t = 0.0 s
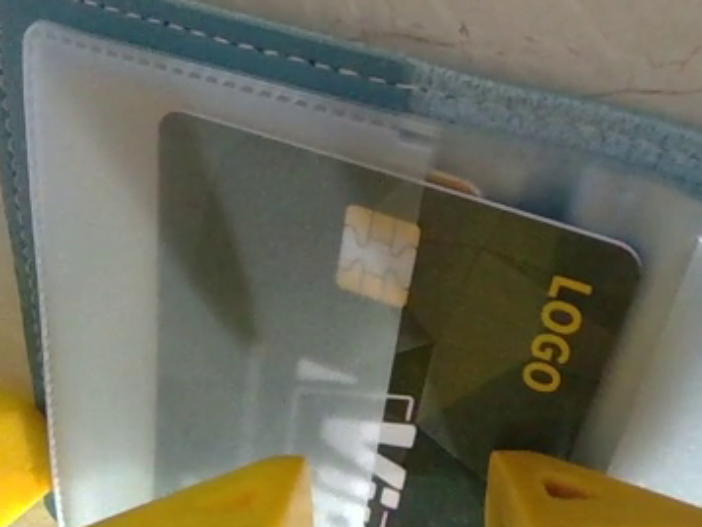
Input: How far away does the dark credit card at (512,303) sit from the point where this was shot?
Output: 8.2 cm.
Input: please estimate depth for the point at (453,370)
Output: 8.9 cm.
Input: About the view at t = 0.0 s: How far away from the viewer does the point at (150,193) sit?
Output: 9.8 cm.
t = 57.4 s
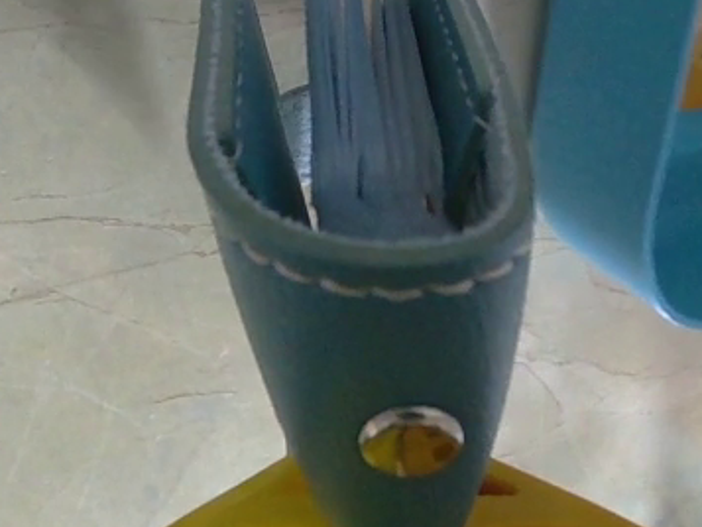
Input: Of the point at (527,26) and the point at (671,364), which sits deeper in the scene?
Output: The point at (671,364).
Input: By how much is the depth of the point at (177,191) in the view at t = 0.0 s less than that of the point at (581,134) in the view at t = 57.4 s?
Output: 5.7 cm.
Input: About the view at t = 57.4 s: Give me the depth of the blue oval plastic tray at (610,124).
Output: 14.4 cm.
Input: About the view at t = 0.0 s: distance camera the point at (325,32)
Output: 8.4 cm.
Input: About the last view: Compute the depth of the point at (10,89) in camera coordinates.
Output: 12.6 cm.
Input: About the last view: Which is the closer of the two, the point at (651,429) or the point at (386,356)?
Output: The point at (386,356).
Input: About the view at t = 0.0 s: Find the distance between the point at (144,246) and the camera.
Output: 10.2 cm.
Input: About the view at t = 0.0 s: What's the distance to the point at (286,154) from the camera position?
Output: 8.6 cm.
